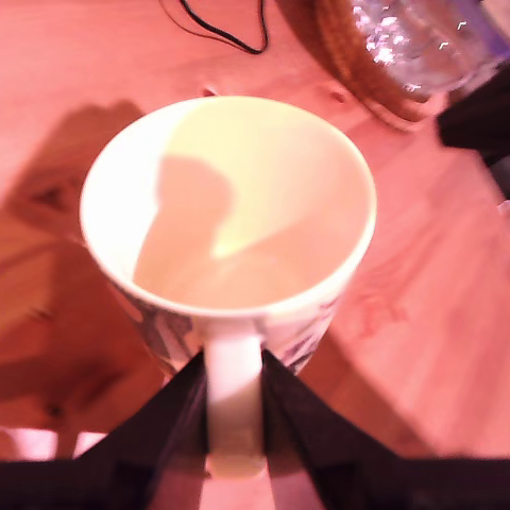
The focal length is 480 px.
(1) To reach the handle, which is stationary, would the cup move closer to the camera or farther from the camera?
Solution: closer
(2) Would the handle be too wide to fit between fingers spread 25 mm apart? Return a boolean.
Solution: false
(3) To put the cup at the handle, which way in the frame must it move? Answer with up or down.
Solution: down
